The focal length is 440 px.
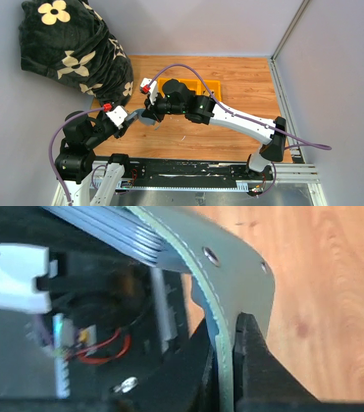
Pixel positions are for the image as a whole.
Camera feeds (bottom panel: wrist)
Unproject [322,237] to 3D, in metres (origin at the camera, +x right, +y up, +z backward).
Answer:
(0.152, 0.077, -0.453)

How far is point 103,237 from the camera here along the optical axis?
132 mm

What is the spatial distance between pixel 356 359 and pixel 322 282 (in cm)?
8.5

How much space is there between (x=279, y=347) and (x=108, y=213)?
0.340 meters

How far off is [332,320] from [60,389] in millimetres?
293

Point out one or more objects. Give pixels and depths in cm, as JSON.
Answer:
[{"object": "stacked leaves", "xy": [76, 207], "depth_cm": 13.0}]

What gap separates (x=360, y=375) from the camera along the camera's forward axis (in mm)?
409

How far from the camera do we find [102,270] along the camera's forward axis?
37.0 cm

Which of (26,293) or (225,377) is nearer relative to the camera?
(225,377)

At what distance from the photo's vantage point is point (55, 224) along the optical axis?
0.433 feet

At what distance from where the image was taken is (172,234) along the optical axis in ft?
0.391

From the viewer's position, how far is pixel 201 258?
4.77 inches

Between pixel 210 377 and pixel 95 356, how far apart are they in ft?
1.348

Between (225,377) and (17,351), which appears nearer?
(225,377)

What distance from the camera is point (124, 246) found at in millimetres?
131

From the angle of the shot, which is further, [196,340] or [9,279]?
[9,279]

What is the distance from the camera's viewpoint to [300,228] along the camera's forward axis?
462 millimetres

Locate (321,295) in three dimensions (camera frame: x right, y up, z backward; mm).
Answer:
(145, 14, -439)
